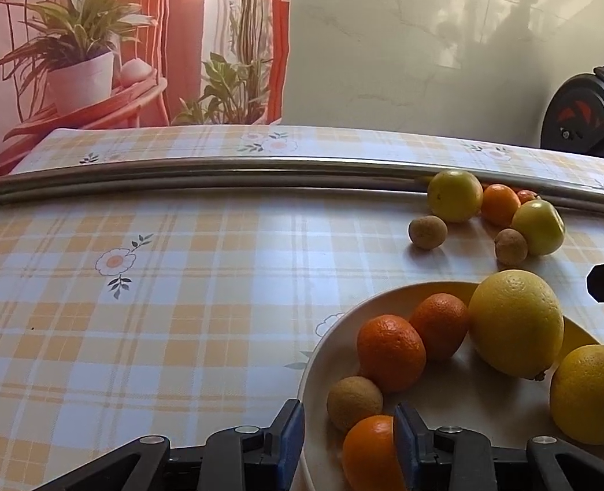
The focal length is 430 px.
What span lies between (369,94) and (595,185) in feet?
3.537

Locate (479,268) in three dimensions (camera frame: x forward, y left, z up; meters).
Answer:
(0.313, -0.136, -0.015)

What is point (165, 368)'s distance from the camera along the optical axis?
22.9 centimetres

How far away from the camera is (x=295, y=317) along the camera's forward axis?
0.865 ft

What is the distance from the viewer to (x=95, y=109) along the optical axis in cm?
67.9

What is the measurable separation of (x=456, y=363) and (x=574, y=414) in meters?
0.076

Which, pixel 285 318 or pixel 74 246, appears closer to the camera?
pixel 285 318

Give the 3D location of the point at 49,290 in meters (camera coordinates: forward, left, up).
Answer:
(0.275, 0.184, -0.025)

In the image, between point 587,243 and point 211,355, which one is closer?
point 211,355

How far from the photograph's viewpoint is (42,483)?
0.539 feet

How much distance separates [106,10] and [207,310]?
25.16 inches

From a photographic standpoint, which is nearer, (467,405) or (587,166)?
(467,405)

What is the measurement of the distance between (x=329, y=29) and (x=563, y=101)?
0.832 metres

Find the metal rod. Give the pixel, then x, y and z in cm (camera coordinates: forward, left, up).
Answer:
(215, 175), at (37.3, 7.6, 6.2)

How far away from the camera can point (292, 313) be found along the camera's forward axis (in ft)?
0.876

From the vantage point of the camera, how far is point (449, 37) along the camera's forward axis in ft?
4.335

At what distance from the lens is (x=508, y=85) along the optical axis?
4.662 ft

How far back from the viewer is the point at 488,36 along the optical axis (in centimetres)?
131.4
